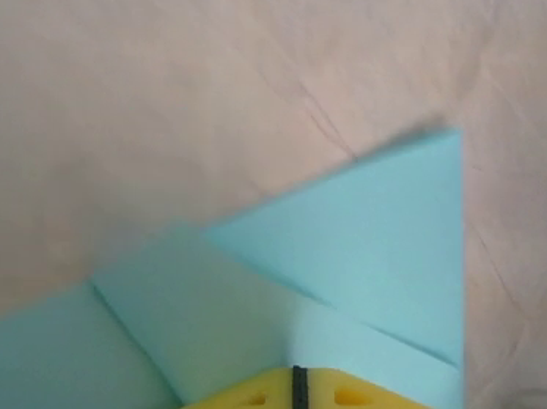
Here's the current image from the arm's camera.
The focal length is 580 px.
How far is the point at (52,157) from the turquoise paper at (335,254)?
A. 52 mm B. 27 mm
A
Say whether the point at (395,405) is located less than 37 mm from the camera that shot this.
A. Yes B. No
B
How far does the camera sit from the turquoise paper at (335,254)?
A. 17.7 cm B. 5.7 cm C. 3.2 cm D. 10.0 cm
D
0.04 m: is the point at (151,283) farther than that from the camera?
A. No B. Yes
B
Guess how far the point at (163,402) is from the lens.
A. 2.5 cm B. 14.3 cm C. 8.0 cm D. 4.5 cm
C
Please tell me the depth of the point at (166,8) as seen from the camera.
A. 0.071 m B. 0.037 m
A
